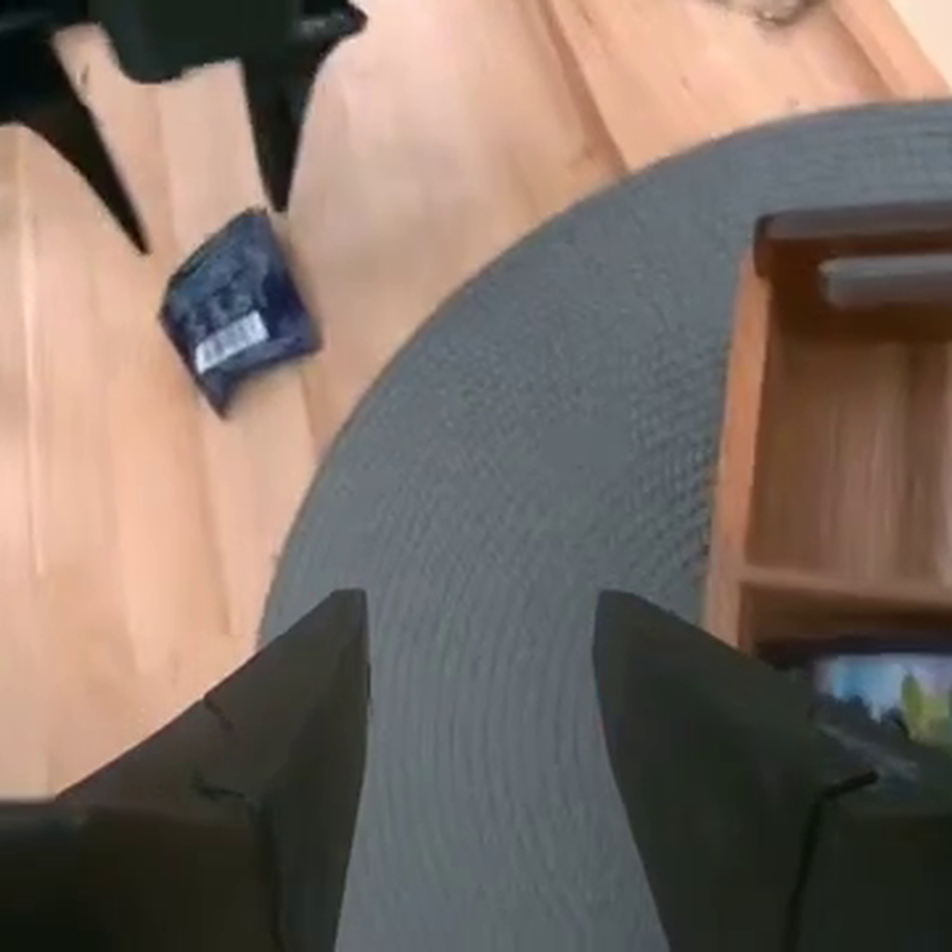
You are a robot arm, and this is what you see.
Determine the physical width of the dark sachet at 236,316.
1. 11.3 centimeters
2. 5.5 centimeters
2
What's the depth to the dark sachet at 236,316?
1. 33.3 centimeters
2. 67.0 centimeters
1
